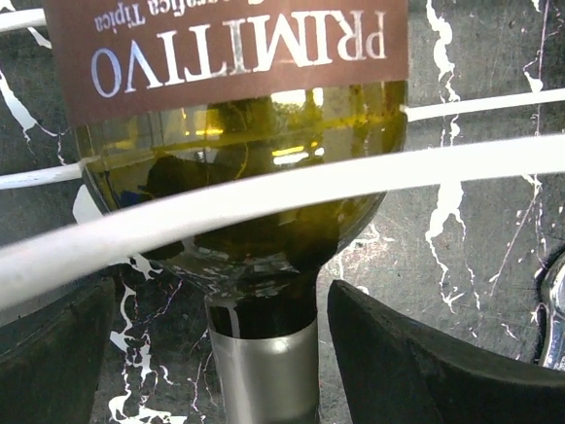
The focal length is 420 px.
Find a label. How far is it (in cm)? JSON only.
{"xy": [155, 55], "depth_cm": 6.5}
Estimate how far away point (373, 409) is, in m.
0.103
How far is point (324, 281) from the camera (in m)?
0.164
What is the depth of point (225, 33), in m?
0.063
